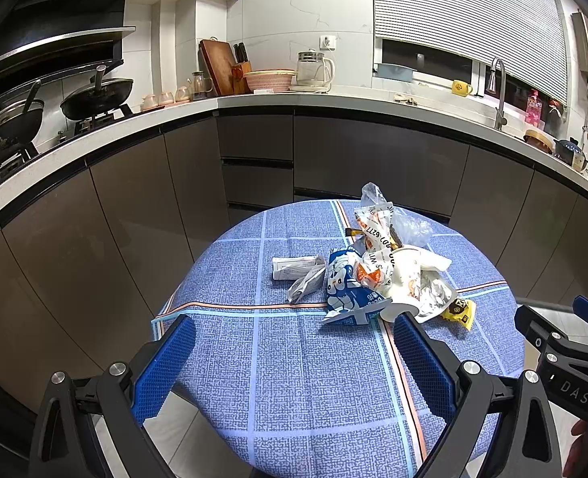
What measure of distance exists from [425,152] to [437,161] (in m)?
0.057

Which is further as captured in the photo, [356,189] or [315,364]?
[356,189]

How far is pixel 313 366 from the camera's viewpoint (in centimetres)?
24.6

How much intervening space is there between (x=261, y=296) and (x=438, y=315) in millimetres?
255

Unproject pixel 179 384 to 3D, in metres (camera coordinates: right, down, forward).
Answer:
(-0.130, 0.161, 0.221)

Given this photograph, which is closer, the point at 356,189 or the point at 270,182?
the point at 356,189

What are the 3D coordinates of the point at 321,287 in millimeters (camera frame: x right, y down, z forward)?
(39, 69, 348)

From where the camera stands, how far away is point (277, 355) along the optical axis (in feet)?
0.845

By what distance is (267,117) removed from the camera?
901 mm

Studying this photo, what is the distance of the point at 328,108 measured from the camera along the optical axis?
2.659ft

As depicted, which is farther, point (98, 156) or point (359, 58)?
point (359, 58)

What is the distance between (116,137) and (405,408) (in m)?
0.838

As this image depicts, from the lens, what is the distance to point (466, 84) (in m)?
0.947

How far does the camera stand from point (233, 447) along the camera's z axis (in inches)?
6.57

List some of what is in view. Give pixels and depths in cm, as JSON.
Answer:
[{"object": "yellow wrapper", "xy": [460, 313], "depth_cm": 26.2}, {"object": "blue checked cloth", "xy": [303, 382], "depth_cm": 23.0}, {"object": "blue snack bag", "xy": [345, 289], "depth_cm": 28.9}, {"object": "tipped white paper cup", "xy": [404, 281], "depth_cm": 27.2}, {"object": "dark-fronted kitchen counter", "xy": [263, 100], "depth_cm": 85.9}]

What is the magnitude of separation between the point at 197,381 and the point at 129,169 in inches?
26.36

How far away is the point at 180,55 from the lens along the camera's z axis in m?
1.042

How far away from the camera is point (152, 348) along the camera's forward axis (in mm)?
78
